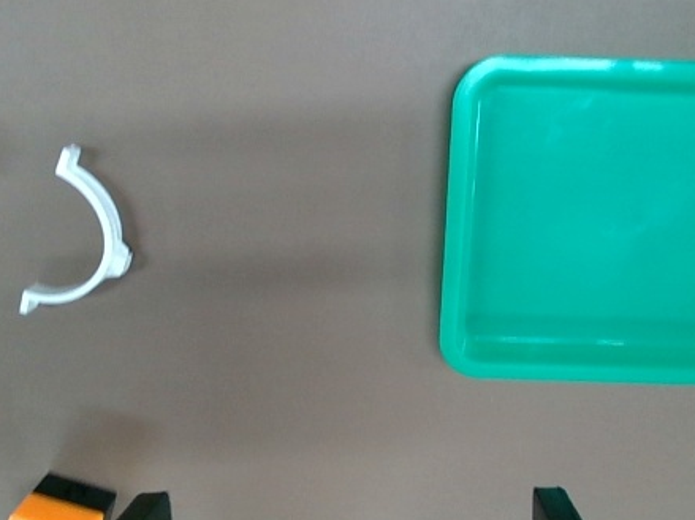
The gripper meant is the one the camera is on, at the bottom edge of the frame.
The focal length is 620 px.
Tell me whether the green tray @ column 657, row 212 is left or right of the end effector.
Right
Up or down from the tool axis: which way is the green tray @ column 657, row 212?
Up
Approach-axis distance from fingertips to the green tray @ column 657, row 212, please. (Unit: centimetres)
Roughly 34.8 cm
